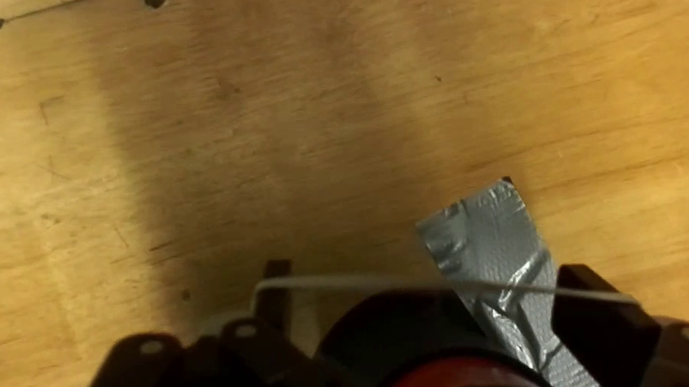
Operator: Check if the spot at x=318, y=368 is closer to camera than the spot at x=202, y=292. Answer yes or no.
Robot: yes
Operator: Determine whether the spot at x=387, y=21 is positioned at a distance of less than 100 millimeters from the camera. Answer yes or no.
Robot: no
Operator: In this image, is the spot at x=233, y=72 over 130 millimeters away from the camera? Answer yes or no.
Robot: yes
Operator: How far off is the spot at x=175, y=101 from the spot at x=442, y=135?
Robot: 121 millimeters
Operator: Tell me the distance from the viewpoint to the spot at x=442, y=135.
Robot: 254 millimeters
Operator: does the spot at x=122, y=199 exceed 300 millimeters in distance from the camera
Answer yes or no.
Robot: no
